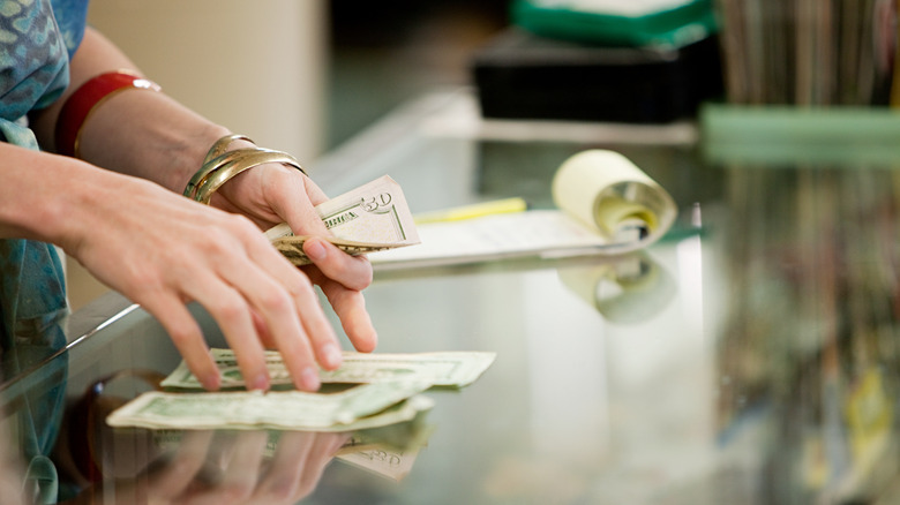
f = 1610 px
**Give the depth of the yellow pen relative to the camera. A rough figure will do.**
108 cm.

**How far does the dollar bill located at [354, 369] extend at its longest? A rough figure will do.**
16 cm.

**Can you tell me which is farther away, the gold bangle bracelet located at [231, 166] or the stack of dollar bills located at [297, 408]?**
The gold bangle bracelet.

**Please, the length of the stack of dollar bills located at [297, 408]? A rough figure will do.**
17 cm.

